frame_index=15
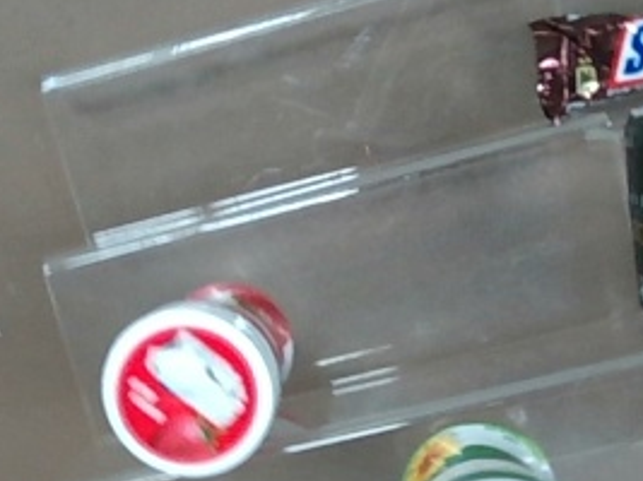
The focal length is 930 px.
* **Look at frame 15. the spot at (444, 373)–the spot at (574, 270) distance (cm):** 8.0
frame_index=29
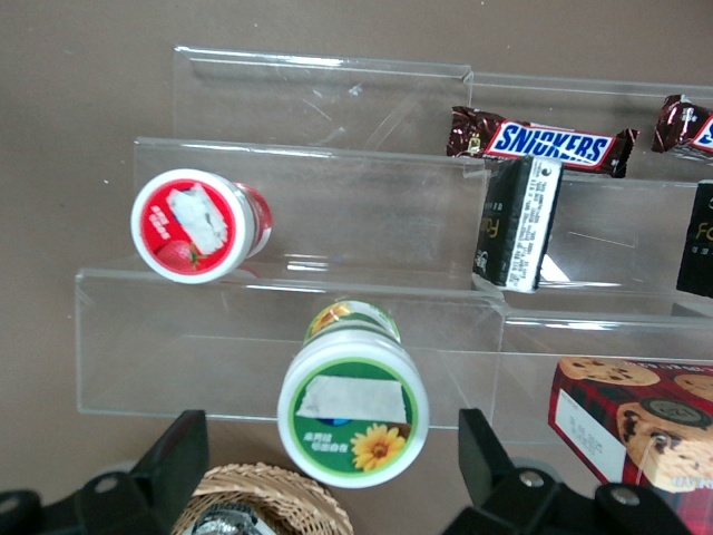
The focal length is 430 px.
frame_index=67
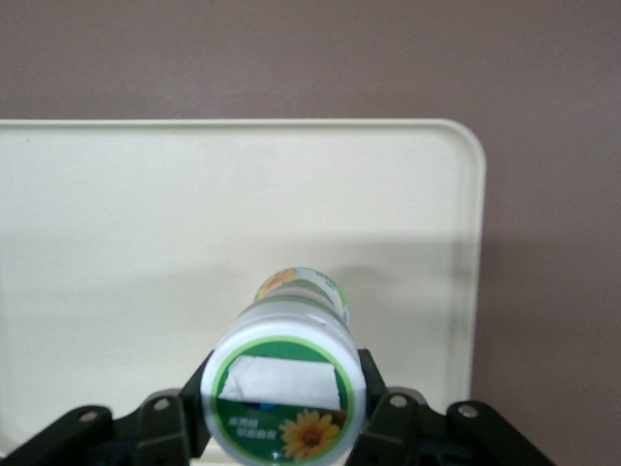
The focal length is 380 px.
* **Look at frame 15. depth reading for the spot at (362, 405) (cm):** 43.9
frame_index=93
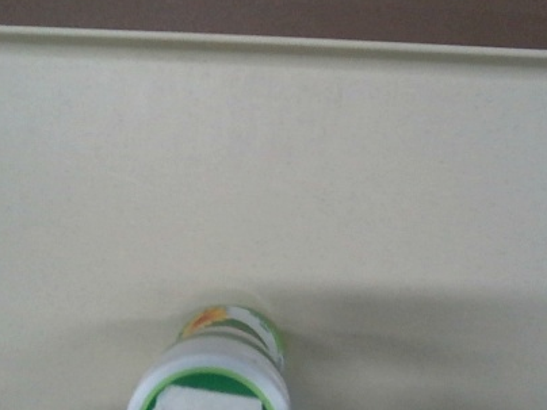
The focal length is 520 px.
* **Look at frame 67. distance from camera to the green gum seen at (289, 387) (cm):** 11.8
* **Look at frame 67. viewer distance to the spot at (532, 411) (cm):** 29.8
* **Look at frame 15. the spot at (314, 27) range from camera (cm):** 44.7
